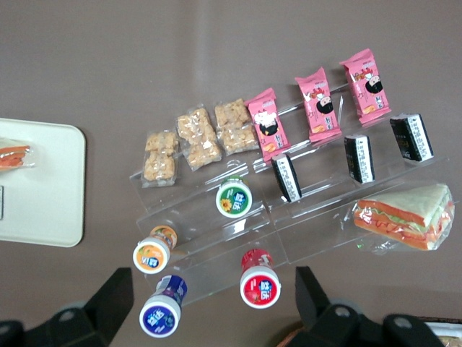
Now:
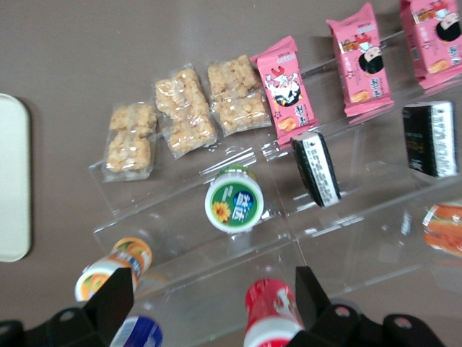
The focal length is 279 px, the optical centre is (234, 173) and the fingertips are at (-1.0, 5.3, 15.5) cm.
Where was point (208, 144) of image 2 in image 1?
[215, 161]
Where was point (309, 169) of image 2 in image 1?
[281, 178]
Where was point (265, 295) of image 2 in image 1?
[253, 257]
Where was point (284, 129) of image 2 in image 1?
[267, 151]
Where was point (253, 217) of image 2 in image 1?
[245, 208]
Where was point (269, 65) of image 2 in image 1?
[257, 108]
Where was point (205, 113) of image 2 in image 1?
[213, 140]
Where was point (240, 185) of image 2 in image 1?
[237, 188]
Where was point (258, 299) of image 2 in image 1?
[249, 259]
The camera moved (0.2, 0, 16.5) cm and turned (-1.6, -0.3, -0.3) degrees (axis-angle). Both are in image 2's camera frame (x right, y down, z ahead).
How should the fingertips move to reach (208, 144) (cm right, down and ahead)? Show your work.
Same point in image 1: (215, 161)
Lens distortion: small
Corrected for the turn = (215, 161) rotated by (1.6, 0.3, 0.3) degrees = (217, 153)
Parallax in x = 217 - 208 = 9 px, too small to triangulate
Depth ~ 37.2 cm
Right of the camera = (x - centre x) * depth / focal length = (208 - 234) * 37.2 / 279 = -3.5 cm
Down from the camera = (y - centre y) * depth / focal length = (144 - 173) * 37.2 / 279 = -3.9 cm
From the fingertips = (right, down, depth) - fingertips = (-3.5, -3.9, 37.2) - (-1.0, 5.3, 15.5) = (-2.5, -9.2, 21.7) cm
Between the fingers? no
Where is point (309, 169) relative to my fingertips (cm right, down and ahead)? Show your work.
Same point in image 1: (281, 178)
Lens distortion: small
Corrected for the turn = (281, 178) rotated by (1.6, 0.3, 0.3) degrees = (282, 170)
Parallax in x = 282 - 309 = -27 px
Pixels from centre = 282 - 234 = 48 px
Depth = (focal length * move right - pixels from centre * move ahead) / parallax = (279 * 0.2 - 48 * 16.5) / (-27) = (55.8 - 792) / (-27) = -736.2 / (-27) = 27.3 cm
Right of the camera = (x - centre x) * depth / focal length = (309 - 234) * 27.3 / 279 = 7.3 cm
Down from the camera = (y - centre y) * depth / focal length = (169 - 173) * 27.3 / 279 = -0.4 cm
From the fingertips = (right, down, depth) - fingertips = (7.3, -0.4, 27.3) - (-1.0, 5.3, 15.5) = (8.3, -5.7, 11.8) cm
Between the fingers? no
